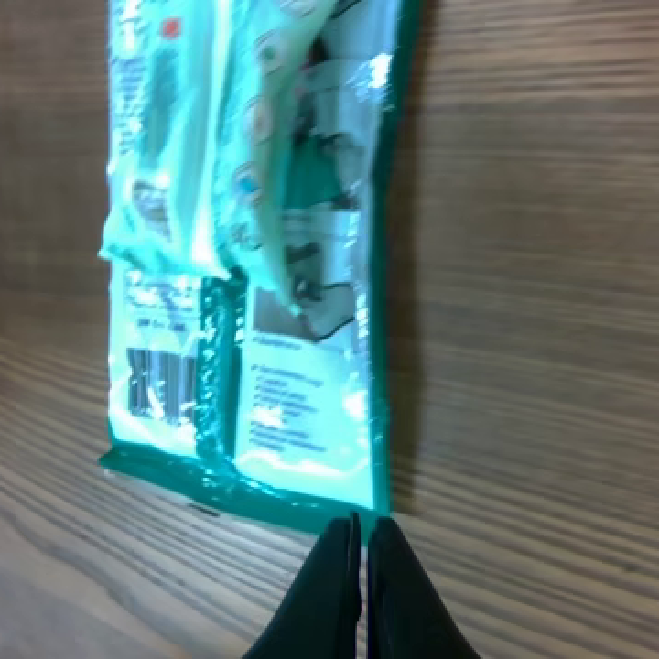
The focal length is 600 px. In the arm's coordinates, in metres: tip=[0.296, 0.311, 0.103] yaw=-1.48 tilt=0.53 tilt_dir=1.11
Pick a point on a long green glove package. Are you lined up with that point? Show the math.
Long green glove package: at (260, 81)
Going straight down, the gripper lands at: (519, 386)
Gap right in the picture ≈ -0.067 m
Gap up in the picture ≈ 0.092 m
Picture right, in the arm's axes = (cos(yaw), sin(yaw)) = (cos(-1.48), sin(-1.48)) = (0.091, -0.996)
Picture up, in the arm's axes = (-sin(yaw), cos(yaw)) = (0.996, 0.091)
Move = gap right · picture right + gap up · picture up = -0.067 · (0.091, -0.996) + 0.092 · (0.996, 0.091) = (0.086, 0.075) m
Goal = tip + move = (0.296, 0.311) + (0.086, 0.075) = (0.382, 0.386) m
Distance to move = √(0.086² + 0.075²) = 0.114 m
Lined up (within 0.02 m)? 0.114 ≥ 0.02, so no
